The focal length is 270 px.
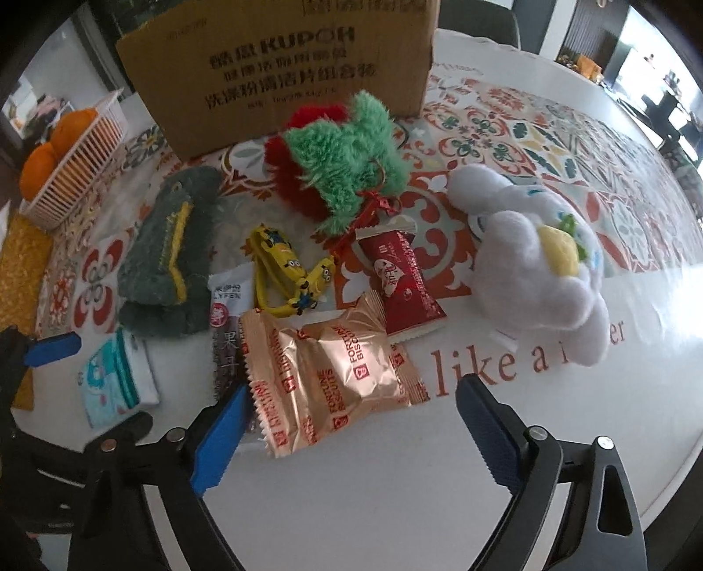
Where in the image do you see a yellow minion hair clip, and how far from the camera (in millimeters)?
(289, 276), 136 millimeters

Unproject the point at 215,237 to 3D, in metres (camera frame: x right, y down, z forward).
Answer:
(-0.100, -0.046, 0.170)

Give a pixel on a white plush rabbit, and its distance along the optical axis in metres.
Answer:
[532,268], 0.093 metres

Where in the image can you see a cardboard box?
[281, 74]

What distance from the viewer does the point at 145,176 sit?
201 mm

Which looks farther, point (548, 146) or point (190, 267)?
point (548, 146)

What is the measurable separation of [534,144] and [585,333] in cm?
20.5

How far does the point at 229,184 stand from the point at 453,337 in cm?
19.7

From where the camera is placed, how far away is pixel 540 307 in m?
0.098

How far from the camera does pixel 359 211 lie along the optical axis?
148mm

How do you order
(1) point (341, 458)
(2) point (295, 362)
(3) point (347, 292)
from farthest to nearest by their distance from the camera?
(3) point (347, 292) → (1) point (341, 458) → (2) point (295, 362)

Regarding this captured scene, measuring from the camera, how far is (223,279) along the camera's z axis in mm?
149

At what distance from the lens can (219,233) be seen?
0.171 metres

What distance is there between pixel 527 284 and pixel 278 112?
0.219m

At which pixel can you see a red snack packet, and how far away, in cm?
[404, 286], 13.7 cm

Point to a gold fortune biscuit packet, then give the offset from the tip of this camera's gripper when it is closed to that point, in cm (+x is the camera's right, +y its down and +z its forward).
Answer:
(325, 374), offset (-1.4, -0.7, -2.1)

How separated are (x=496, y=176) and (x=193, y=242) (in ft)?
0.630

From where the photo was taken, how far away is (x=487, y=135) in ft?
0.650

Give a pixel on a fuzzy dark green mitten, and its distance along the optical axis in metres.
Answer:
(169, 259), 0.124 metres

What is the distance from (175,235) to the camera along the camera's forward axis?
0.410ft

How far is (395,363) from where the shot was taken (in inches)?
5.29

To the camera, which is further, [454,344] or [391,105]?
[391,105]

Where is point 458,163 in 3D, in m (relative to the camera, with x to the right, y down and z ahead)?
(0.082, -0.111, 0.185)
